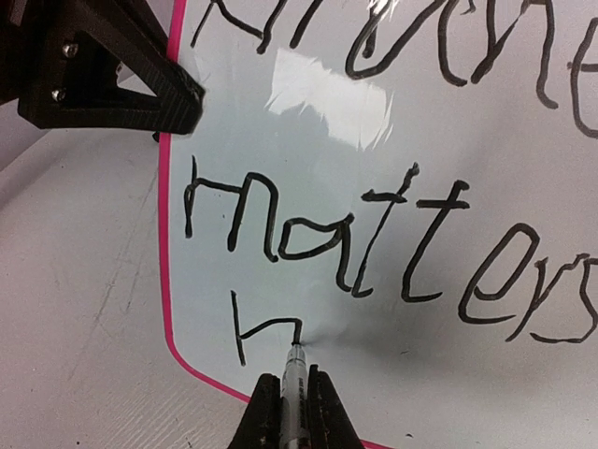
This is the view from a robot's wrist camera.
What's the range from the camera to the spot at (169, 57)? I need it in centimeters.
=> ~12 cm
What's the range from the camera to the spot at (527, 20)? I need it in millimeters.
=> ~71 mm
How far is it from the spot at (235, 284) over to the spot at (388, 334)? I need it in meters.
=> ~0.07 m
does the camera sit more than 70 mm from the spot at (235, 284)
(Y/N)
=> Y
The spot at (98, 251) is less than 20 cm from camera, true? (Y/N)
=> N
